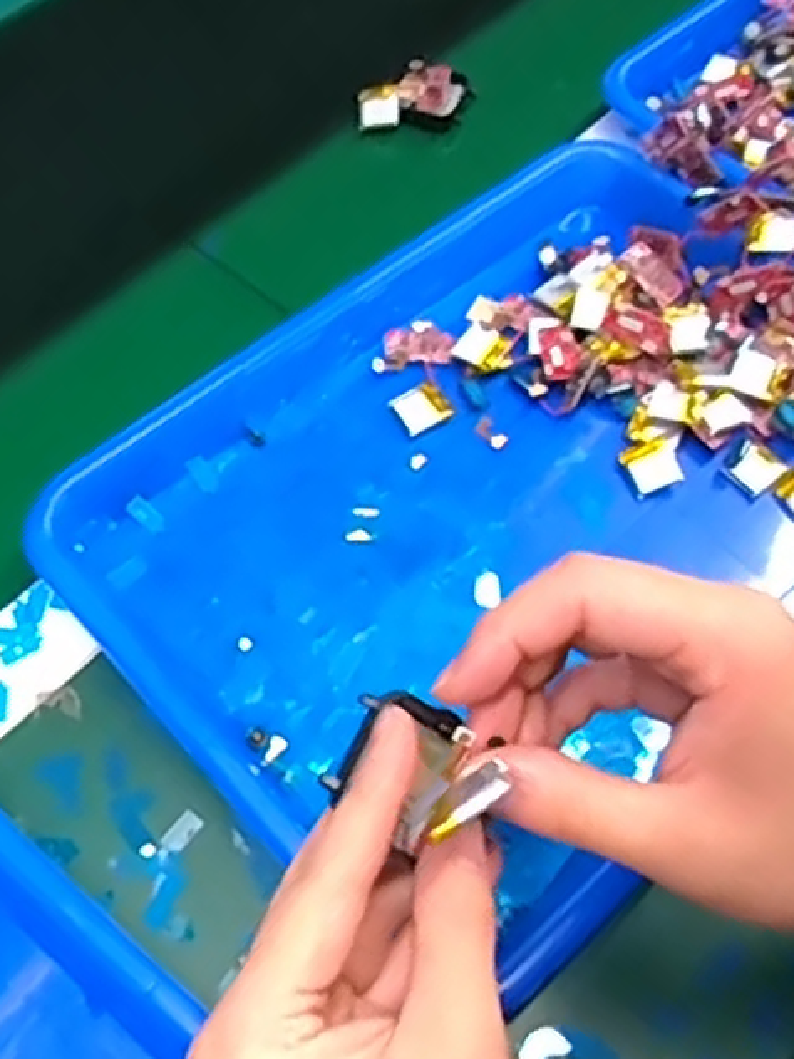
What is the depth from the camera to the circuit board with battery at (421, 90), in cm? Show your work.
Edge pixels: (356, 98), (471, 90)
Real span across the line of sight ≈ 6.1 cm
Span in the image = √((471 − 356)² + (98 − 90)²) = 115 px
Focal length ≈ 1090 px
Depth = focal length × real span ÷ span in the image = 1090 × 6.1 ÷ 115 = 57.8 cm
